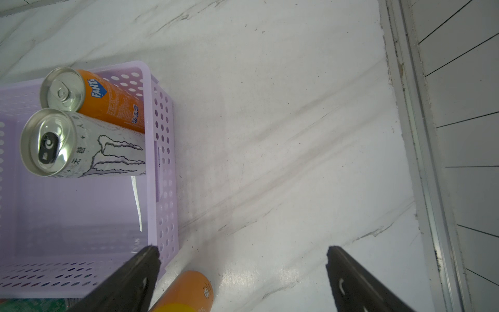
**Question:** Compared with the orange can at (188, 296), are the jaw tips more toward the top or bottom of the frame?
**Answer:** top

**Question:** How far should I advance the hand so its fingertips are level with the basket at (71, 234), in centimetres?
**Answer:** about 14.4 centimetres

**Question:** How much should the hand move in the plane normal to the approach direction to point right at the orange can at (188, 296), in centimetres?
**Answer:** 6.7 centimetres left, then 14.5 centimetres down

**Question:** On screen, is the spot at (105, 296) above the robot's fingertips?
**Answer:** no

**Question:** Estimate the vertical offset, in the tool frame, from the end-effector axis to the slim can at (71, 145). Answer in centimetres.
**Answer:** 3.0 centimetres up

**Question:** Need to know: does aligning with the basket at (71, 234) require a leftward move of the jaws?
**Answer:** yes

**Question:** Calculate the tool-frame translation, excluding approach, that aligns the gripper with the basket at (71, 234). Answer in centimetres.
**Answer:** 29.2 centimetres left, then 15.5 centimetres down

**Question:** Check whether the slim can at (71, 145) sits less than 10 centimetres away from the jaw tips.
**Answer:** no

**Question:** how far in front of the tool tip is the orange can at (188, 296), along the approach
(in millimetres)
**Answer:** about 54 millimetres

